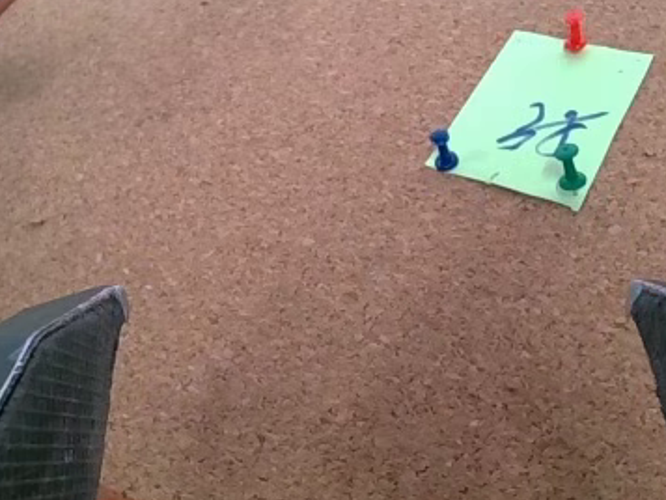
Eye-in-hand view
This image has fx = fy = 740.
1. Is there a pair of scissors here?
No, there are no scissors in view.
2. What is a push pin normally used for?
Fastening paper to a board
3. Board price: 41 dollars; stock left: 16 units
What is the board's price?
41 dollars
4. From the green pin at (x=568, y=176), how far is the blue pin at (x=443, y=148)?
4.0 cm
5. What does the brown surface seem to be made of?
It seems to be made of cork.
